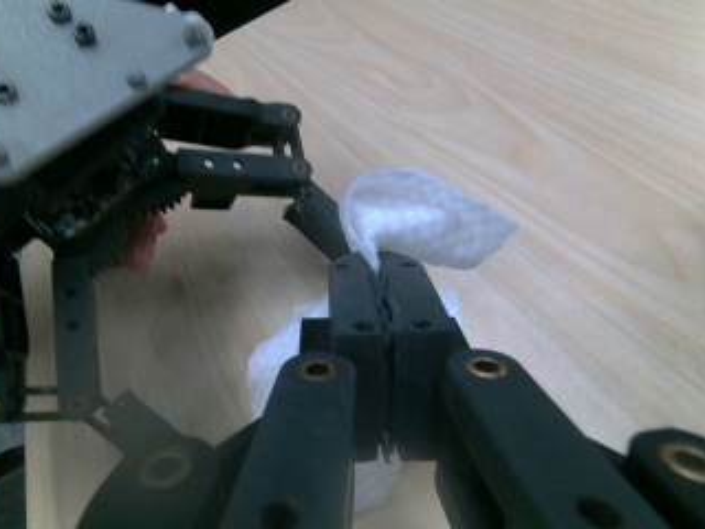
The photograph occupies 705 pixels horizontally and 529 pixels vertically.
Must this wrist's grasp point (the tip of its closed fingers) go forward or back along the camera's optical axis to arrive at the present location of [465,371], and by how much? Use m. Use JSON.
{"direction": "back", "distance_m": 0.042}

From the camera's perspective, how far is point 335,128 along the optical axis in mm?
272

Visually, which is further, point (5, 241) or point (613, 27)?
point (613, 27)

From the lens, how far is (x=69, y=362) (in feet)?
0.447

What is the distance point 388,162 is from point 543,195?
76 mm

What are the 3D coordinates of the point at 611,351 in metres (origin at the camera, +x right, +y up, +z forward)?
(0.082, -0.028, 0.155)

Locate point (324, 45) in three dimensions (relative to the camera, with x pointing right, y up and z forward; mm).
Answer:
(-20, 156, 339)

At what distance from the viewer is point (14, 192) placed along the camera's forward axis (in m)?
0.132

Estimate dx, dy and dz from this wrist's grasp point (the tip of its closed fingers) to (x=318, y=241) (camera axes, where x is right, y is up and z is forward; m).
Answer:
(-0.017, 0.016, 0.080)

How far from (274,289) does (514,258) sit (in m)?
0.099

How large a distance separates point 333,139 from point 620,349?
174 mm

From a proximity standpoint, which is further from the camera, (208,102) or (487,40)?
(487,40)

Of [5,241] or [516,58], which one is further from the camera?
[516,58]

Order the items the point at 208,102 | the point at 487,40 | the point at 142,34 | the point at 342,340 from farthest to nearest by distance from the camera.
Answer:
the point at 487,40 > the point at 208,102 > the point at 142,34 > the point at 342,340

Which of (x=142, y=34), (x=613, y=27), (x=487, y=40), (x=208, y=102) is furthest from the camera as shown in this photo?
(x=487, y=40)

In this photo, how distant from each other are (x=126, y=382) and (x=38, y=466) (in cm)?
4.4

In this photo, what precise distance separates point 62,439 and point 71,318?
0.078 meters

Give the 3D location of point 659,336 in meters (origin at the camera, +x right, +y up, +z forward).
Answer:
(0.096, -0.022, 0.154)

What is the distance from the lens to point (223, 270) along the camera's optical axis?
0.224 metres

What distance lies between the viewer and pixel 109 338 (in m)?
0.215

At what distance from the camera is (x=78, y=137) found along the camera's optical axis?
4.01 inches

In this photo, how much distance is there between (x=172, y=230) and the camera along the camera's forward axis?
0.828 ft

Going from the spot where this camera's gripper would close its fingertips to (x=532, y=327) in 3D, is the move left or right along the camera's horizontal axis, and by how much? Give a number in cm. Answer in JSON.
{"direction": "right", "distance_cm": 5.8}

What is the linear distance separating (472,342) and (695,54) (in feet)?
0.611

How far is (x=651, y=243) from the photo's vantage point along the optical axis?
6.92 inches

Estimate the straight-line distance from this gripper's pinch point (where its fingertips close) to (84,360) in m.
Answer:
0.089

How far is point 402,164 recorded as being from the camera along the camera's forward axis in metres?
0.238
